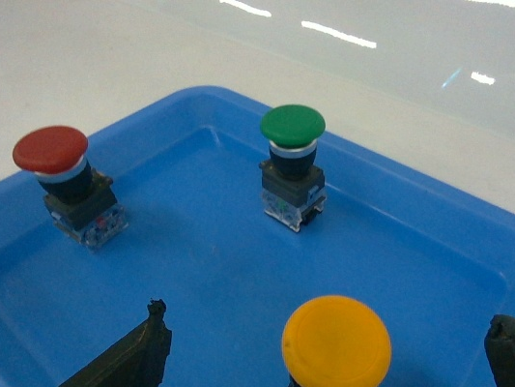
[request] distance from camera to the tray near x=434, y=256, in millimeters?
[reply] 254 millimeters
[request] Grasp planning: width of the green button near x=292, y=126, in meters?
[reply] 0.038 meters
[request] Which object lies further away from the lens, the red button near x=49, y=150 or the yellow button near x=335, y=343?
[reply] the red button
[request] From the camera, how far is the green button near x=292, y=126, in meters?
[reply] 0.222 meters
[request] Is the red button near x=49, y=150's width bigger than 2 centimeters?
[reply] yes
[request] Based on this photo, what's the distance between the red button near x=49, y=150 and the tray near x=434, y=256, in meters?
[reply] 0.240 meters
